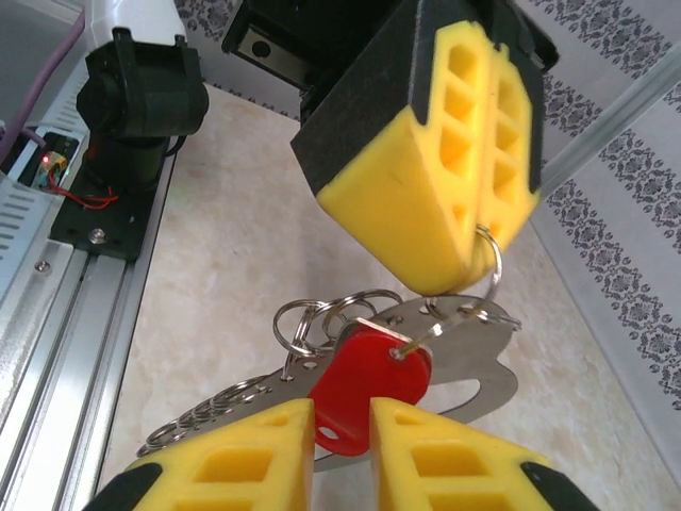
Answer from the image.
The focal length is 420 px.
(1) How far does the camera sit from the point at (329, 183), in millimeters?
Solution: 106 millimeters
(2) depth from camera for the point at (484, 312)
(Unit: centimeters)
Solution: 10 centimeters
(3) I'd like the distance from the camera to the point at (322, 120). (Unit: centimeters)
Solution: 12 centimeters
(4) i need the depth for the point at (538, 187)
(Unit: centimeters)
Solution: 11 centimeters
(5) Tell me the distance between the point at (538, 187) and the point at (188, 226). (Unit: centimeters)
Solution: 38 centimeters
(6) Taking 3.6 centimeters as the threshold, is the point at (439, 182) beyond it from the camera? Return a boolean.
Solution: true
